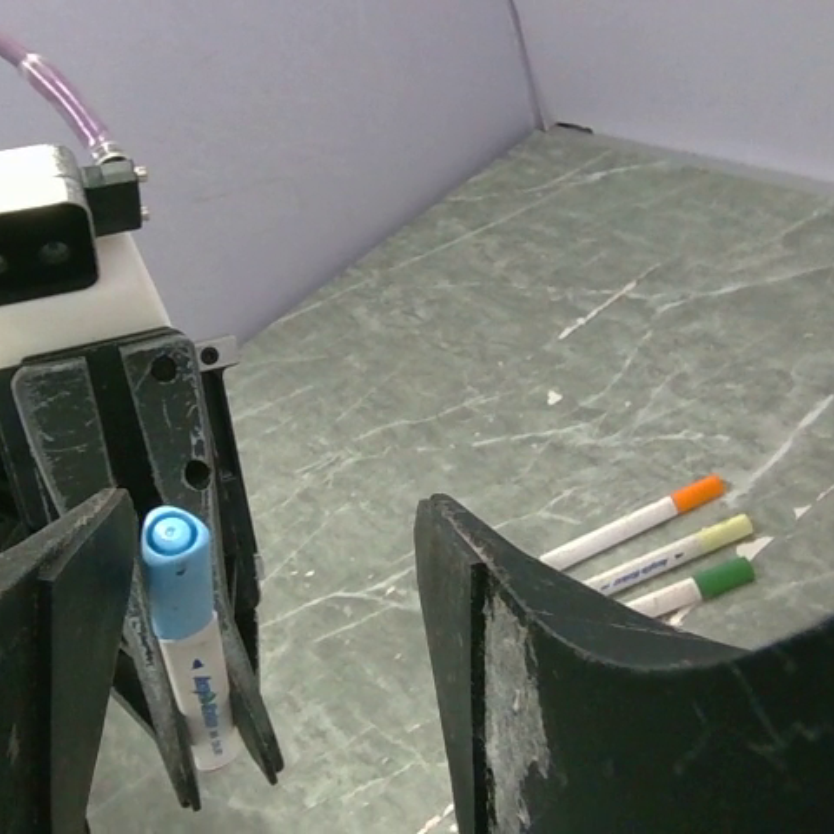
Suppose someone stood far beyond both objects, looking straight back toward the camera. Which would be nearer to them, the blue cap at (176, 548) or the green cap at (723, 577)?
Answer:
The green cap.
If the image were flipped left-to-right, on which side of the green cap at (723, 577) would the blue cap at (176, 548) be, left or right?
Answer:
Right.
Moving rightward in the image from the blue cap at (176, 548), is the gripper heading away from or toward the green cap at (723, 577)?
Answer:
Toward.
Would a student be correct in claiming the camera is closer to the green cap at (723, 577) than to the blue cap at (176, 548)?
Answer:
No.
